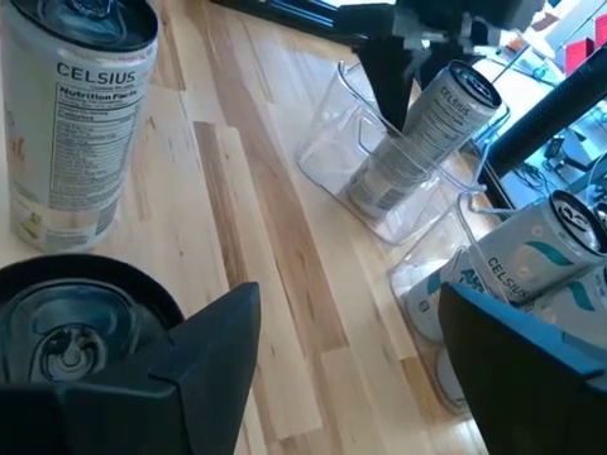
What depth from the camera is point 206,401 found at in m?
0.07

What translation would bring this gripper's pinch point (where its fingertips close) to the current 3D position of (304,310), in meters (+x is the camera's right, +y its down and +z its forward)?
(-0.014, 0.046, 0.215)

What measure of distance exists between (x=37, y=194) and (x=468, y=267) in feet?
0.92

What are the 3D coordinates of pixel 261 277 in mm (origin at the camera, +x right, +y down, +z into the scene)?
(-33, 39, 323)

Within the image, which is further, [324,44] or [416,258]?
[324,44]

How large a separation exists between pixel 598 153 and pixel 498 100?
400.6 centimetres

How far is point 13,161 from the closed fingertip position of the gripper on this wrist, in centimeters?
19.1

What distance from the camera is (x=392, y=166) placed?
0.39 metres

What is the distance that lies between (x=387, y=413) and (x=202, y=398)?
10.89 inches

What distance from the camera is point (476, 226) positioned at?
513mm

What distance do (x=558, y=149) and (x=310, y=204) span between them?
3529mm

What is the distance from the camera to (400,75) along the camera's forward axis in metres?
0.31

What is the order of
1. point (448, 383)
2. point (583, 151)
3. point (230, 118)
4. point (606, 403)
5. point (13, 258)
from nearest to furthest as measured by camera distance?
point (606, 403), point (13, 258), point (448, 383), point (230, 118), point (583, 151)

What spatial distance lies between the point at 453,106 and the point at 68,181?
0.28 m

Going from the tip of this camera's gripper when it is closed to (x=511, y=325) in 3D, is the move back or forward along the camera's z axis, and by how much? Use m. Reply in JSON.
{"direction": "back", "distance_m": 0.032}

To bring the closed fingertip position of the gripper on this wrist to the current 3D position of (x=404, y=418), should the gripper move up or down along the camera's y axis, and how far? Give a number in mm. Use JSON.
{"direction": "down", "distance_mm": 128}

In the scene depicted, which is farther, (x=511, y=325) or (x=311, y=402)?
(x=311, y=402)

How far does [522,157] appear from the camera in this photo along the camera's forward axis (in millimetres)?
1636

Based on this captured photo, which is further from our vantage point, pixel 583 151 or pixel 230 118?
pixel 583 151

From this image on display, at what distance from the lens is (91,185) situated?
0.705ft

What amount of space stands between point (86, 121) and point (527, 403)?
189mm

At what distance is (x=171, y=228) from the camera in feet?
1.02

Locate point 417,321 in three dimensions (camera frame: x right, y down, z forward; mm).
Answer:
(99, 81, 352)

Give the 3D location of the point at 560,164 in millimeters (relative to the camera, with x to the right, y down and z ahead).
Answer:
(2060, -501, 3199)

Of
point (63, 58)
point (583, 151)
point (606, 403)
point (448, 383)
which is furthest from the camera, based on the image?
point (583, 151)

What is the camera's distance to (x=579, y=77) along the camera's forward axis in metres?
1.40

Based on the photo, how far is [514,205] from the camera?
1.825 ft
